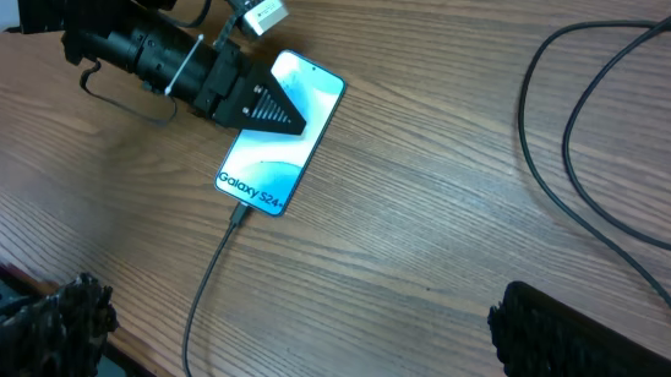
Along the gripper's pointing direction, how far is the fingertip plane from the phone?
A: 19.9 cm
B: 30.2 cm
B
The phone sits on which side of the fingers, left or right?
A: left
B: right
A
